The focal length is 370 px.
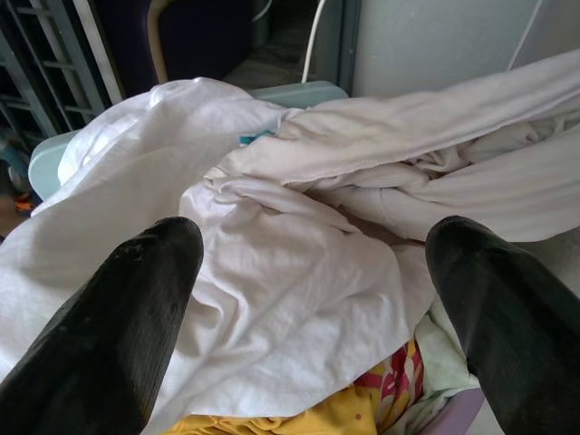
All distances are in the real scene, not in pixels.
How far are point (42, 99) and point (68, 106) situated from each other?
0.209 feet

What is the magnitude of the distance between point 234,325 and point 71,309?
112 millimetres

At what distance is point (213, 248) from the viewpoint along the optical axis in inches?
7.26

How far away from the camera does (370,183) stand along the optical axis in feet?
0.819

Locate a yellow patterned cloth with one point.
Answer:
(273, 420)

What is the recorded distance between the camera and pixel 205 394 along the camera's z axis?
0.164 m

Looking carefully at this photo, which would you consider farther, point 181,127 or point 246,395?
point 181,127

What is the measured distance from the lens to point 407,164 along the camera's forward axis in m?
0.247

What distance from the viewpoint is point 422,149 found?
8.96 inches

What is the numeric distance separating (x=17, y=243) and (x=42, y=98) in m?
1.073

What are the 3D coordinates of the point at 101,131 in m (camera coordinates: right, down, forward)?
(-0.167, -0.074, 0.321)

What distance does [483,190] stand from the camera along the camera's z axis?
238 mm

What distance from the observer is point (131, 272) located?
2.70 inches

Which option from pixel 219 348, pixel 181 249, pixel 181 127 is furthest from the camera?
pixel 181 127

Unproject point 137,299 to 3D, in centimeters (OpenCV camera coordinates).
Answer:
(-2.8, 1.5, 6.6)

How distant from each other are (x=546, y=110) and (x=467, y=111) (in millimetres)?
44

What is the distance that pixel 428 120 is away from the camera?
0.227m

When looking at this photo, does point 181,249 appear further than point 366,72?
No
